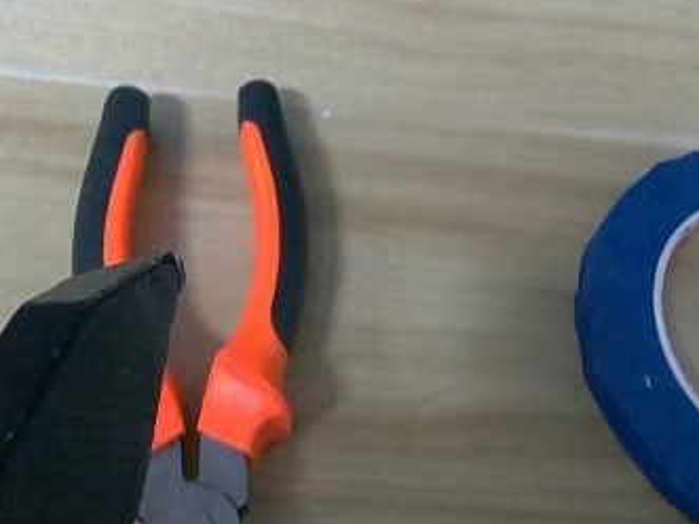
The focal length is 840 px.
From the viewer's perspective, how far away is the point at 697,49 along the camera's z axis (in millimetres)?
263

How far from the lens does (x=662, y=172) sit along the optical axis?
0.734ft

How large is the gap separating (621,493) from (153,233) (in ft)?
0.417

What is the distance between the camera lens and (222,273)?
20.6 centimetres

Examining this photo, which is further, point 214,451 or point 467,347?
point 467,347

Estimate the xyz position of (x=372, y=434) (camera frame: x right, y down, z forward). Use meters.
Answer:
(0.005, 0.038, 0.189)

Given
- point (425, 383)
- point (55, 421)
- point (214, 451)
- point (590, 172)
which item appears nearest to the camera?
point (55, 421)

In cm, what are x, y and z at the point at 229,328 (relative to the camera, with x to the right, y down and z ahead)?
(-2.8, 1.5, 19.8)

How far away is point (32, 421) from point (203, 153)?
0.529ft

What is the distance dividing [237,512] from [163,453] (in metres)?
0.019

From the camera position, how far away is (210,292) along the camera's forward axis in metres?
0.203

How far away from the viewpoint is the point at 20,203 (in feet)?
0.690

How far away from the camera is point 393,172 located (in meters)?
0.226

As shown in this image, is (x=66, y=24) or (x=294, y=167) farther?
(x=66, y=24)

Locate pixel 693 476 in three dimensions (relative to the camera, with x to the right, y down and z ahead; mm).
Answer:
(77, 48, 183)

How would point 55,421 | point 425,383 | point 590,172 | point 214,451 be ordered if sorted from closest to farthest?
1. point 55,421
2. point 214,451
3. point 425,383
4. point 590,172

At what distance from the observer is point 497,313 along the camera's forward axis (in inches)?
8.13

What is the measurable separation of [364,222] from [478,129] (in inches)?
1.90

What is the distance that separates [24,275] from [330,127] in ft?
0.289

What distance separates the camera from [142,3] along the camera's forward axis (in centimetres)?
25.0

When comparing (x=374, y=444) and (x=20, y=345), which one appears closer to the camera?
(x=20, y=345)

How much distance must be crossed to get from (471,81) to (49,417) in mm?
199

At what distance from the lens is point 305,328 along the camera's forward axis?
0.200 metres
